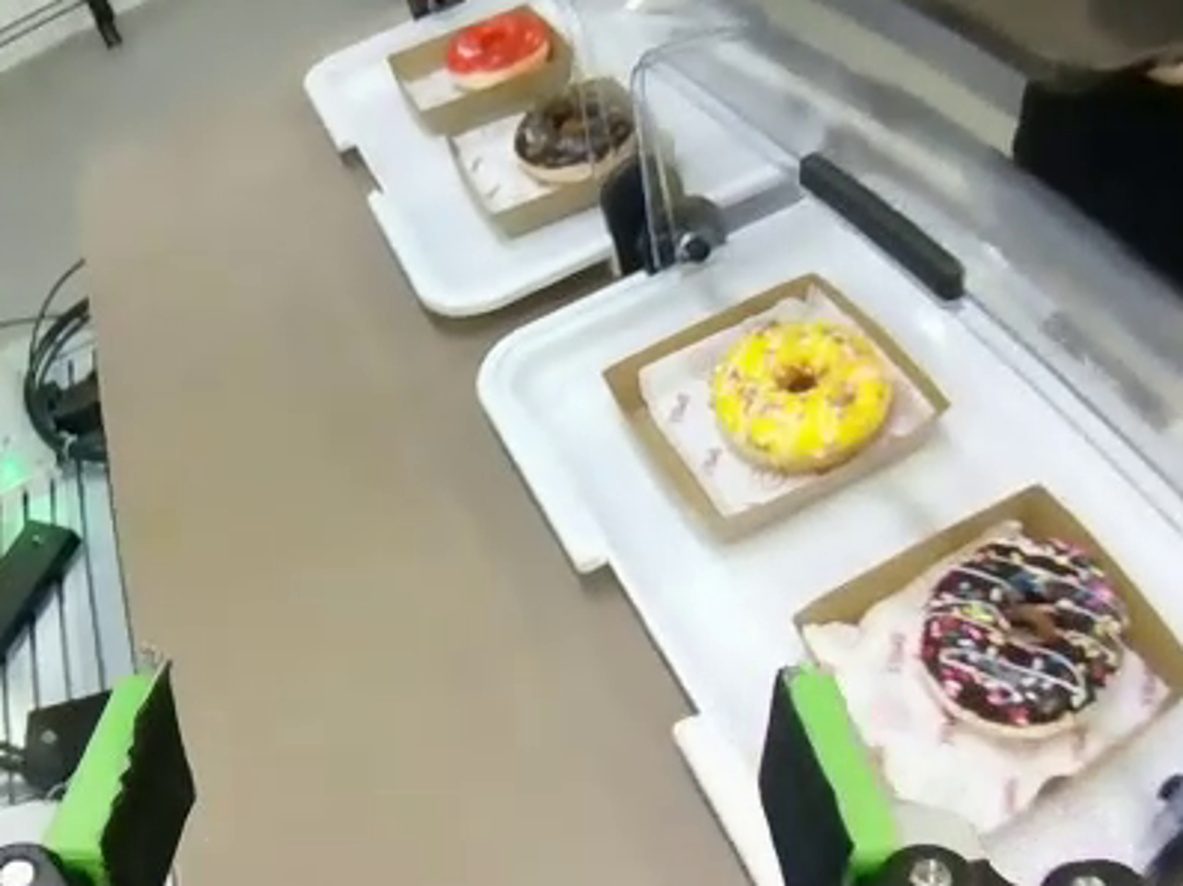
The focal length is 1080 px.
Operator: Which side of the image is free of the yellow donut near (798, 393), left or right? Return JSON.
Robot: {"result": "left"}
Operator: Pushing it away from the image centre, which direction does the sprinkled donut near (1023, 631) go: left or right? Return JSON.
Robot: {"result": "right"}
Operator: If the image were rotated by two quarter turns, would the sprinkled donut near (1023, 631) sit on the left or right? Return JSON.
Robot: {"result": "left"}
